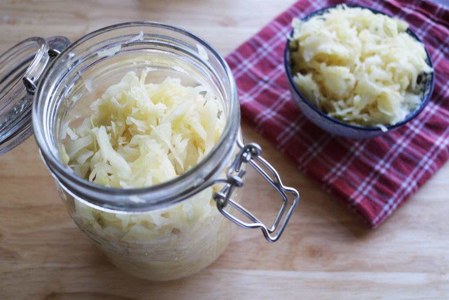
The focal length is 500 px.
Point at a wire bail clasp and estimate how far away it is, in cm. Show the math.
Position in the image: (237, 182)
Opposite edges: (239, 145), (278, 238)
Apparent span = √((278 - 239)² + (238 - 145)²) = 101 px
Actual span ≈ 5.4 cm
Depth = focal length · actual span / apparent span = 500 · 5.4 / 101 = 26.7 cm
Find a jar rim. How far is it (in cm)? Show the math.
Position in the image: (145, 192)
Opposite edges: (36, 136), (237, 136)
Apparent span = 237 - 36 = 201 px
Actual span ≈ 9.9 cm
Depth = focal length · actual span / apparent span = 500 · 9.9 / 201 = 24.6 cm
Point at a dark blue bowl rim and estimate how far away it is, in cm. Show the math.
Position in the image: (341, 122)
Opposite edges: (285, 47), (425, 105)
Apparent span = √((425 - 285)² + (105 - 47)²) = 152 px
Actual span ≈ 11.4 cm
Depth = focal length · actual span / apparent span = 500 · 11.4 / 152 = 37.5 cm
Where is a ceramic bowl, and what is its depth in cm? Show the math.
Position in the image: (347, 127)
Opposite edges: (290, 92), (428, 101)
Apparent span = √((428 - 290)² + (101 - 92)²) = 138 px
Actual span ≈ 10.4 cm
Depth = focal length · actual span / apparent span = 500 · 10.4 / 138 = 37.7 cm
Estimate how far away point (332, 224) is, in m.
0.366
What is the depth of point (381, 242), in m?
0.362
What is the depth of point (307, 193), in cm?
37.7
